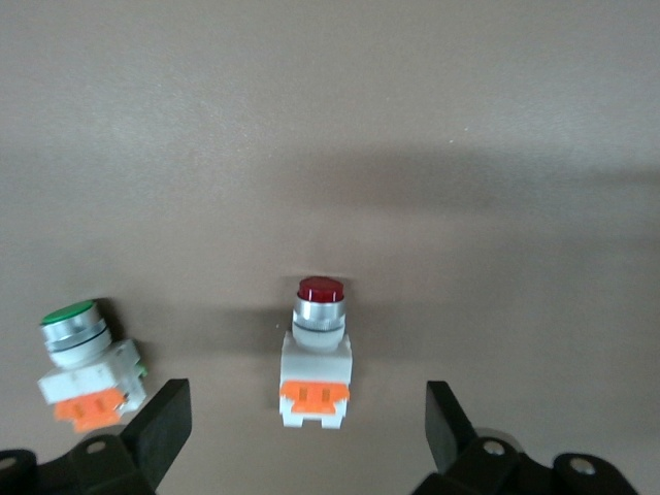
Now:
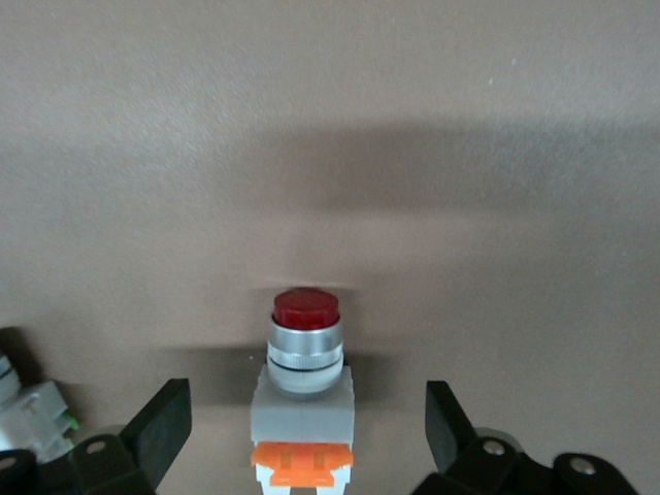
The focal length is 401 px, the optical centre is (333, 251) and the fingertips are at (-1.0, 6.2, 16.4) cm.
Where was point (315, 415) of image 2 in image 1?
[324, 362]
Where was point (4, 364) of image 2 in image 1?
[102, 324]
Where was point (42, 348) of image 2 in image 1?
[125, 314]
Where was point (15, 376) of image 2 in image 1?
[109, 333]
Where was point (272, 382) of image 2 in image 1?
[295, 338]
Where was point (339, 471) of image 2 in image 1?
[339, 403]
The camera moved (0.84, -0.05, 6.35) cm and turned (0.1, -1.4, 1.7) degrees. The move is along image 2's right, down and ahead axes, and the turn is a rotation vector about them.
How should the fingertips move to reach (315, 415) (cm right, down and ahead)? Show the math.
In image 1: (324, 362)
Lens distortion: small
Without the rotation = (324, 362) rotated by (-0.1, 1.4, -1.7) degrees = (337, 363)
Shift in y = 363 - 415 = -52 px
Pixels from centre = 363 - 251 = 112 px
Depth = (focal length * move down - pixels from centre * move ahead) / shift = (401 * (-0.05) - 112 * 6.35) / (-52) = (-20.05 - 711.2) / (-52) = -731.25 / (-52) = 14.1 cm
Right of the camera = (x - centre x) * depth / focal length = (315 - 333) * 14.1 / 401 = -0.6 cm
Down from the camera = (y - centre y) * depth / focal length = (415 - 251) * 14.1 / 401 = 5.8 cm
From the fingertips = (right, down, depth) - fingertips = (-0.6, 5.8, 14.1) - (-1.0, 6.2, 16.4) = (0.4, -0.4, -2.3) cm
Between the fingers? yes
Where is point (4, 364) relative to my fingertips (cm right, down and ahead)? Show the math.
In image 1: (102, 324)
Lens distortion: small
Without the rotation = (102, 324) rotated by (-0.1, 1.4, -1.7) degrees = (117, 330)
Shift in x = 117 - 4 = 113 px
Pixels from centre = 117 - 333 = -216 px
Depth = (focal length * move right - pixels from centre * move ahead) / shift = (401 * 0.84 - (-216) * 6.35) / 113 = (336.84 - (-1371.6)) / 113 = 1708.44 / 113 = 15.1 cm
Right of the camera = (x - centre x) * depth / focal length = (4 - 333) * 15.1 / 401 = -12.4 cm
Down from the camera = (y - centre y) * depth / focal length = (364 - 251) * 15.1 / 401 = 4.3 cm
From the fingertips = (right, down, depth) - fingertips = (-12.4, 4.3, 15.1) - (-1.0, 6.2, 16.4) = (-11.4, -1.9, -1.3) cm
Between the fingers? no
